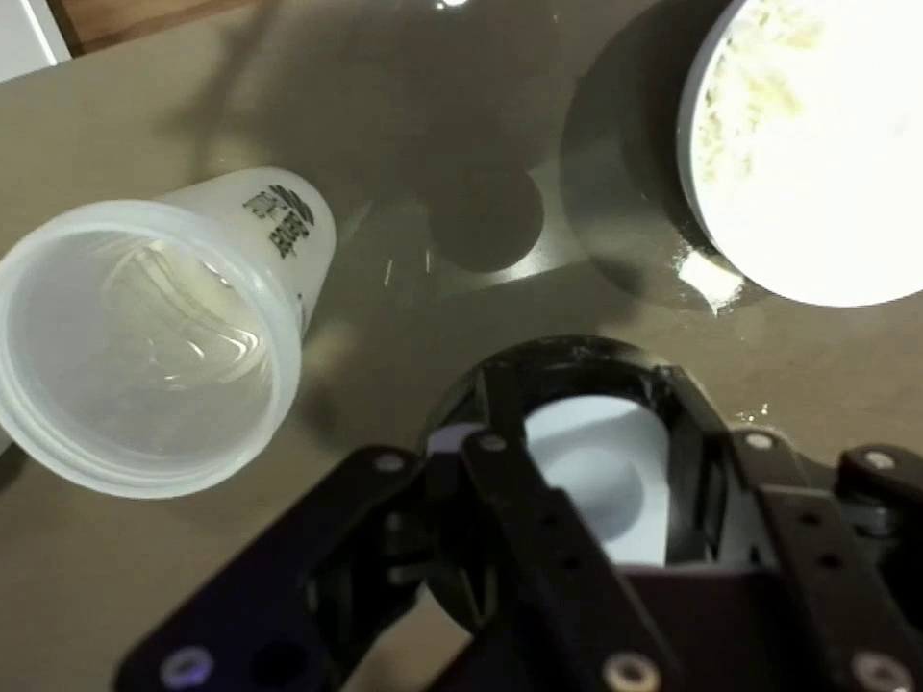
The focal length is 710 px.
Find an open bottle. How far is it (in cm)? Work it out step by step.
Pixel: (82, 358)
Edge pixels: (132, 200), (196, 492)
Size in pixels = √((196 - 132)² + (492 - 200)²) = 299 px
True size ≈ 8.9 cm
Depth = focal length × true size / size in pixels = 710 × 8.9 / 299 = 21.1 cm
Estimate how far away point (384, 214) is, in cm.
38.0
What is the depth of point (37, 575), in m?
0.461
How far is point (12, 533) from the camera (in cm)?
44.9
